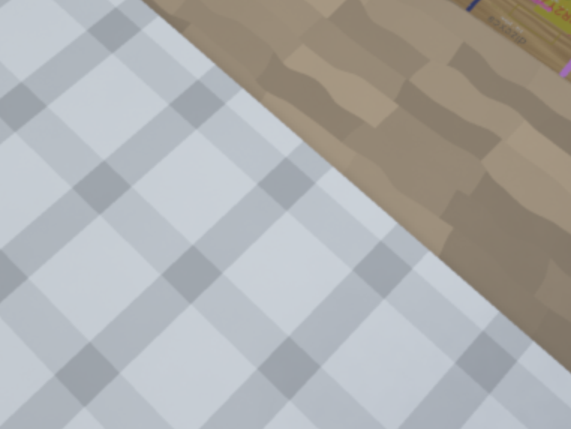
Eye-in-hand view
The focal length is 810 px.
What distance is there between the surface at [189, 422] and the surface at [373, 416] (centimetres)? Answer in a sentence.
The actual distance between the surface at [189, 422] and the surface at [373, 416] is close to 5 centimetres.
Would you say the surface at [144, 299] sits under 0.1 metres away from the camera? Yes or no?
No.
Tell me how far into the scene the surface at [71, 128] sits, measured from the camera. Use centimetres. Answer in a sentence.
From the viewpoint of this photo, the surface at [71, 128] is 23 centimetres away.
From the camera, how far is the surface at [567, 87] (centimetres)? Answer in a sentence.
Measured from the camera, the surface at [567, 87] is 24 centimetres away.
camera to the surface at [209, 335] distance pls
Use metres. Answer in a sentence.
In camera coordinates, the surface at [209, 335] has a depth of 0.21 metres.
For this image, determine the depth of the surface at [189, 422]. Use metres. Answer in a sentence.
From where the picture was taken, the surface at [189, 422] is about 0.20 metres away.
